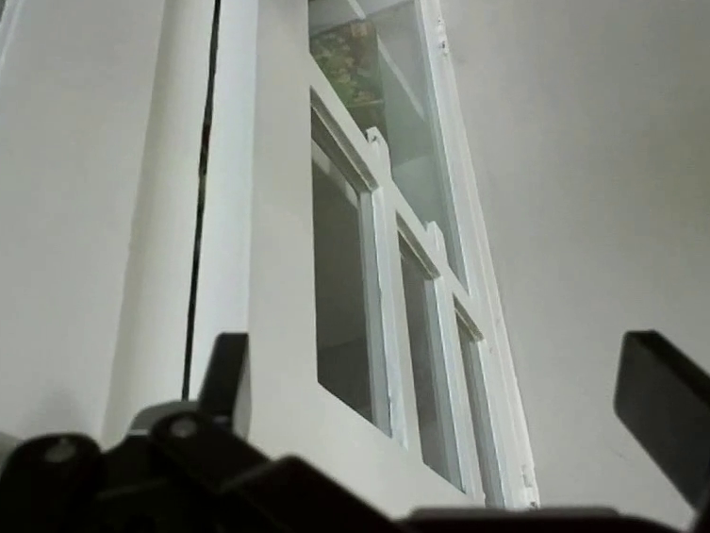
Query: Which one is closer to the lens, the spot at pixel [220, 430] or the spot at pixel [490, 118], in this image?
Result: The spot at pixel [220, 430].
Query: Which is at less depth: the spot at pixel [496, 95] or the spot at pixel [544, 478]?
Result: The spot at pixel [544, 478].
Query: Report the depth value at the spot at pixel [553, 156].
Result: 0.835 metres.
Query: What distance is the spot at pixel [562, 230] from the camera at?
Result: 0.785 metres.
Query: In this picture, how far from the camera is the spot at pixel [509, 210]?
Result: 0.826 metres.
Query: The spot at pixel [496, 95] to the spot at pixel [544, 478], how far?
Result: 0.487 metres.
